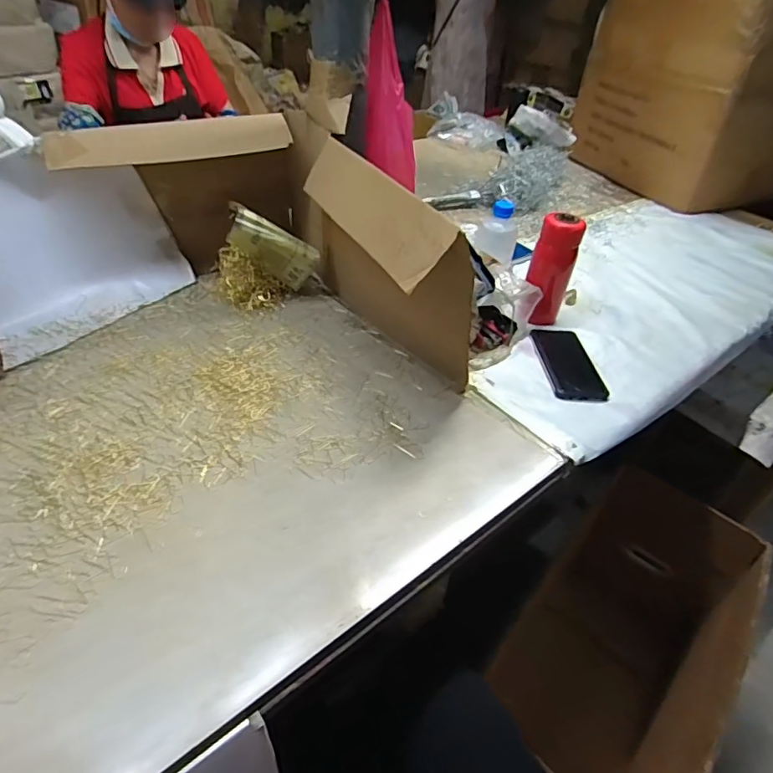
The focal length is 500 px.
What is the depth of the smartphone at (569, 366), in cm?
79.5
